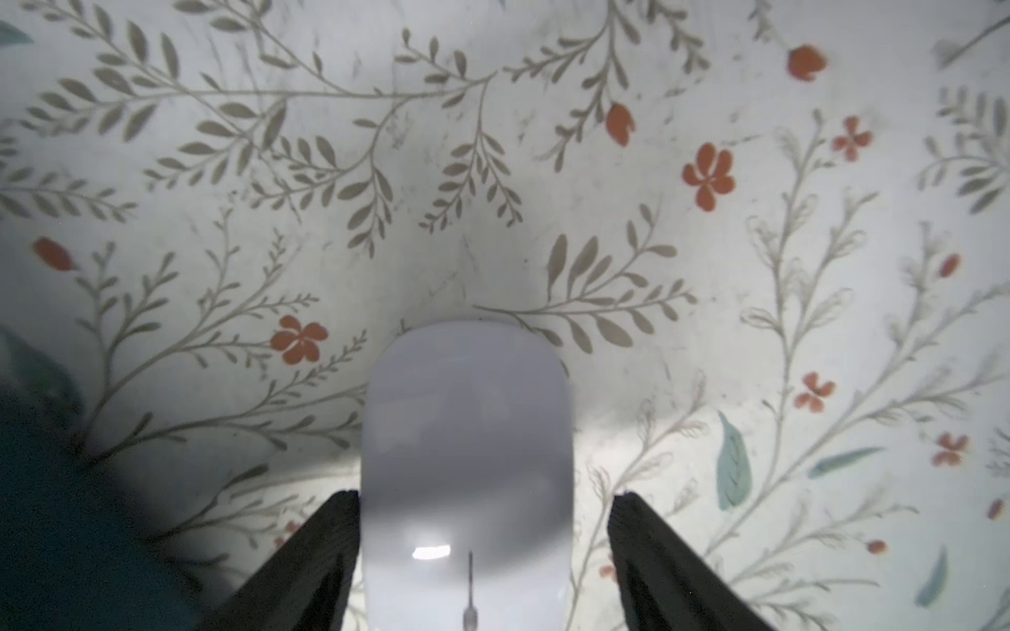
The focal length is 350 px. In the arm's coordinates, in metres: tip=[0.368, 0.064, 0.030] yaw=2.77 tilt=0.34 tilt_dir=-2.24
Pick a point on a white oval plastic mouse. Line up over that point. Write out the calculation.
White oval plastic mouse: pixel (492, 467)
Where the gripper would land: (493, 511)
Gap right in the image ≈ -0.001 m
Gap up in the image ≈ 0.014 m
Image right, in the arm's axes = (cos(yaw), sin(yaw)) = (cos(2.77), sin(2.77)) = (-0.932, 0.363)
Image up, in the arm's axes = (-sin(yaw), cos(yaw)) = (-0.363, -0.932)
Move = gap right × image right + gap up × image up = -0.001 × (-0.932, 0.363) + 0.014 × (-0.363, -0.932) = (-0.004, -0.013) m
Goal = tip + move = (0.368, 0.064) + (-0.004, -0.013) = (0.364, 0.051) m
Length of the move = √((-0.004)² + (-0.013)²) = 0.014 m
Lined up before the move (within 0.02 m)? 0.014 < 0.02, so yes
